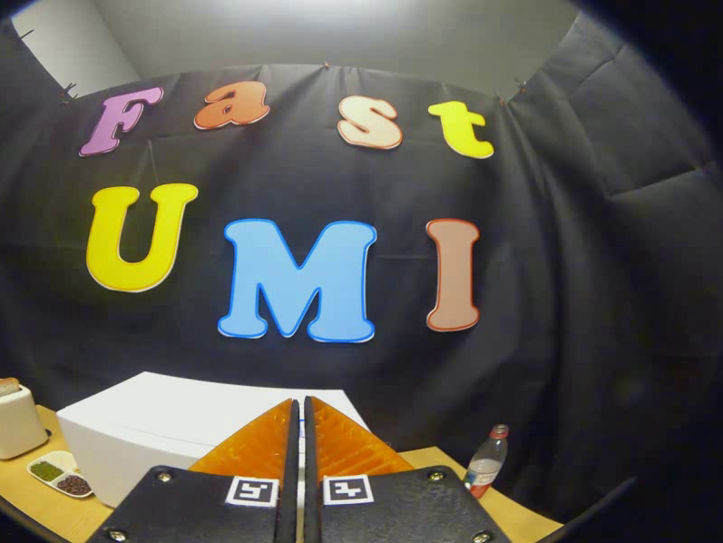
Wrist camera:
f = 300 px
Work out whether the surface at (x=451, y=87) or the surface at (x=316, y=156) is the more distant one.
surface at (x=451, y=87)
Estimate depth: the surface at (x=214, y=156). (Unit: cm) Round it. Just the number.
61
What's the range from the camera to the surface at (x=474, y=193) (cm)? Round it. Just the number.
72
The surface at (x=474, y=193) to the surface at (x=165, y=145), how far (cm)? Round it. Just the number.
83
